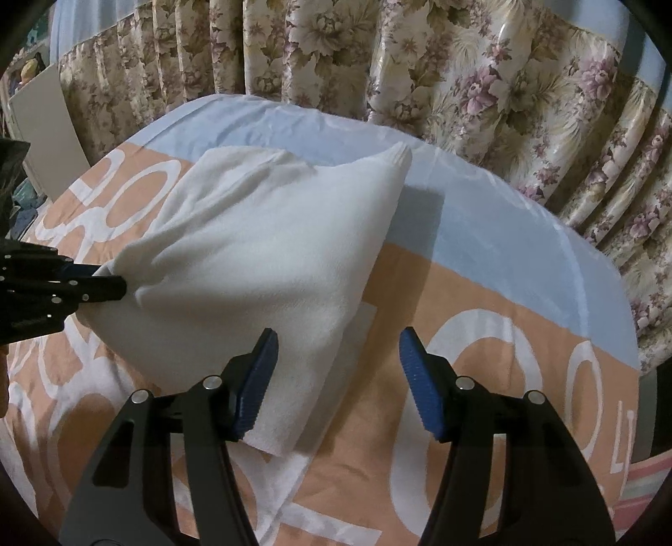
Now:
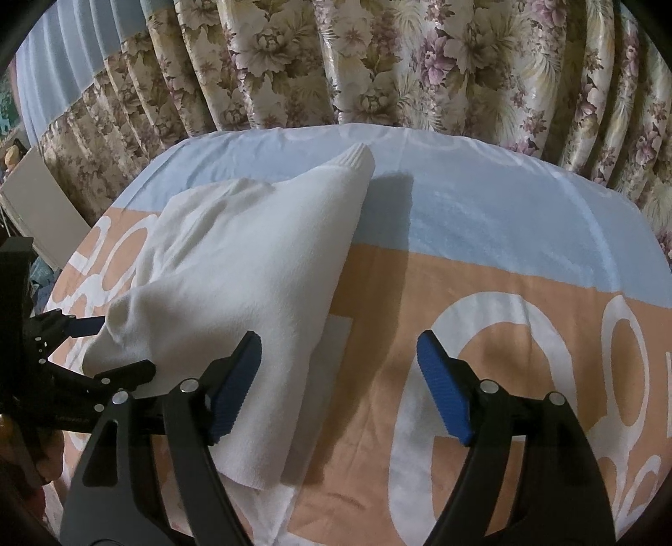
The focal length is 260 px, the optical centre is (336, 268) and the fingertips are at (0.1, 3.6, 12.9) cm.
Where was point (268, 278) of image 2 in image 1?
[312, 254]
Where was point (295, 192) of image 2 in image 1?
[340, 179]
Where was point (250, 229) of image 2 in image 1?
[293, 204]
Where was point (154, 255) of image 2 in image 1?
[184, 202]
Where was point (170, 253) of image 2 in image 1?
[203, 204]
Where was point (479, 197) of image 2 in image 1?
[490, 228]
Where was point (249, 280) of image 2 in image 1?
[292, 252]
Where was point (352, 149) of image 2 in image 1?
[401, 153]
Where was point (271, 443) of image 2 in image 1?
[295, 407]
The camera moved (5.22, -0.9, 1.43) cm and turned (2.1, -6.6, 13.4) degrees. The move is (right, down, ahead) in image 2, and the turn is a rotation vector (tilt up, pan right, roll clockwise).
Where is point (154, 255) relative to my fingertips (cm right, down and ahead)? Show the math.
Match in image 1: (184, 202)
Lens distortion: too large to triangulate
Depth by eye: about 20.0 cm
Right of the camera: about -17.1 cm
Down from the camera: about -1.2 cm
From the fingertips = (right, down, depth) - fingertips = (-17.1, -1.2, 20.0) - (0.1, 3.6, 12.9) = (-17.2, -4.8, 7.1) cm
Between the fingers? no
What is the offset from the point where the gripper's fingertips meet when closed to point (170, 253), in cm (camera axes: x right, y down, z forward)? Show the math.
Match in image 1: (203, 204)
Lens distortion: too large to triangulate
Depth by eye: about 19.4 cm
Right of the camera: about -14.6 cm
Down from the camera: about -1.4 cm
From the fingertips = (right, down, depth) - fingertips = (-14.6, -1.4, 19.4) - (0.1, 3.6, 12.9) = (-14.7, -5.0, 6.5) cm
Between the fingers? no
